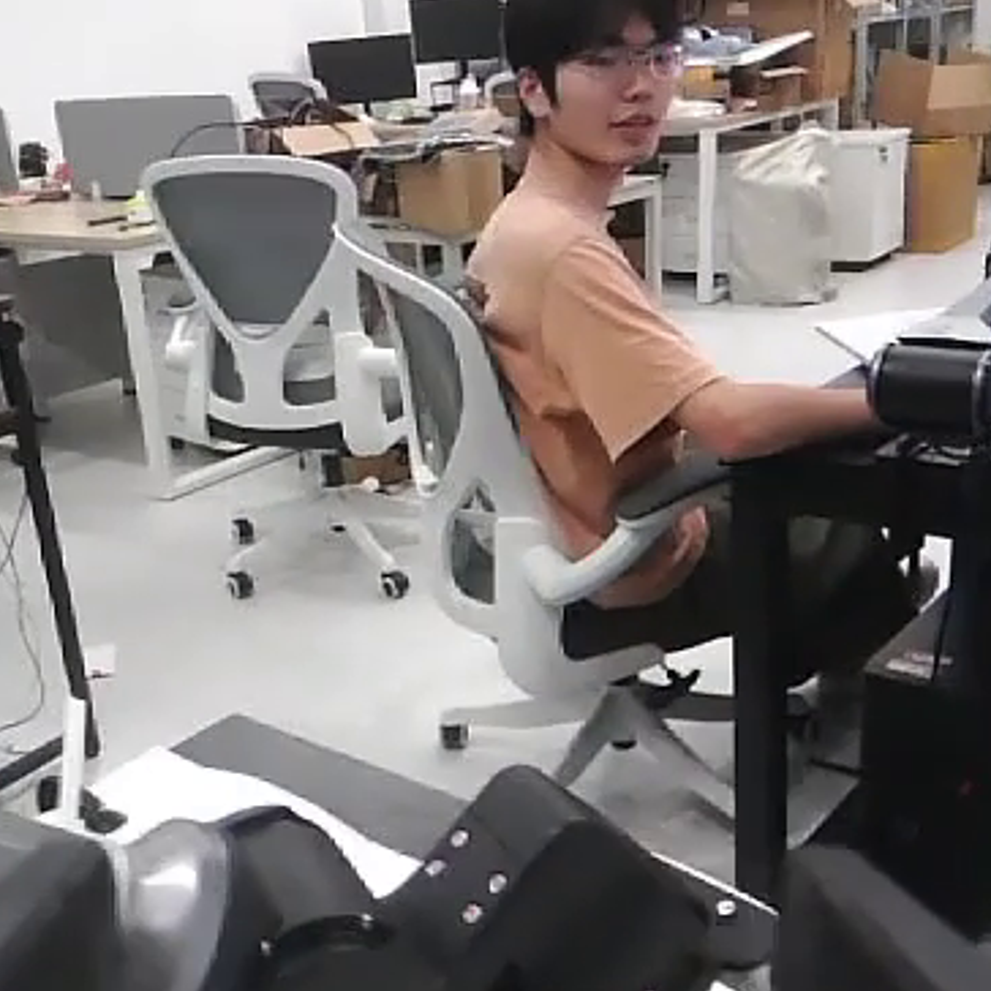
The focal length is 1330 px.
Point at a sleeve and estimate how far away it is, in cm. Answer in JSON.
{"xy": [627, 366], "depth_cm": 154.0}
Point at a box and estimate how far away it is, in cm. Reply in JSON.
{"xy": [940, 167], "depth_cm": 595.7}
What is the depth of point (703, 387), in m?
1.488
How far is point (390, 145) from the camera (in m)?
3.574
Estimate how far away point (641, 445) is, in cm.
168.4
